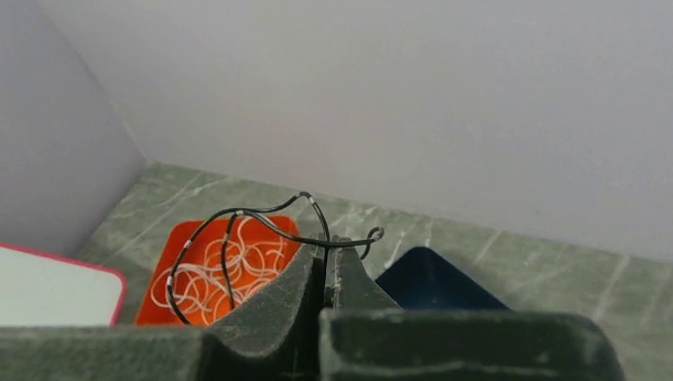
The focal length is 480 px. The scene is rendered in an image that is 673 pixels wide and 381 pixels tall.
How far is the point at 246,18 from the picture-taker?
0.548 metres

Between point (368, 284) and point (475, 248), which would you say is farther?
point (475, 248)

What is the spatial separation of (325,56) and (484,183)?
9.59 inches

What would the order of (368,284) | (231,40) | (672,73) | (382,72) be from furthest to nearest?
(231,40) > (382,72) > (672,73) > (368,284)

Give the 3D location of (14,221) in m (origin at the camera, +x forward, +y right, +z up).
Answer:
(0.716, -0.476, -0.046)

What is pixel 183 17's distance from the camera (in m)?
0.590

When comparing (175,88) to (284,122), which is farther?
(175,88)

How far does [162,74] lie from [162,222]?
0.782 ft

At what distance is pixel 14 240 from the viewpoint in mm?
720

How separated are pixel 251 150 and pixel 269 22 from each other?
0.808 ft

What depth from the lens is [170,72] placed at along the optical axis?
2.259ft

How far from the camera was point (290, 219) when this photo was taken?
2.140 ft

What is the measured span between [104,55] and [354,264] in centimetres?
74.2

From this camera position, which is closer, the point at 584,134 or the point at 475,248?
the point at 584,134

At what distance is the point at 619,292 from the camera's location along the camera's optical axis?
53.3cm

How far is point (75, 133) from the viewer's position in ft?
2.559

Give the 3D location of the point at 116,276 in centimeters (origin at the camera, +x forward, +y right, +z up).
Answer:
(65.6, -29.9, -11.7)

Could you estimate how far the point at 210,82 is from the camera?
662 mm

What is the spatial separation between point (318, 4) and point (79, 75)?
0.482 m

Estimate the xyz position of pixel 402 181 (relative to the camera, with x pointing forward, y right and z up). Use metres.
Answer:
(0.642, 0.089, 0.013)

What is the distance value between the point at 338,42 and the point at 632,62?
281 millimetres

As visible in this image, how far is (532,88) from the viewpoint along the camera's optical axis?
1.496 ft

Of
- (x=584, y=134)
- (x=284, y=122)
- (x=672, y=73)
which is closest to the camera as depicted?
(x=672, y=73)
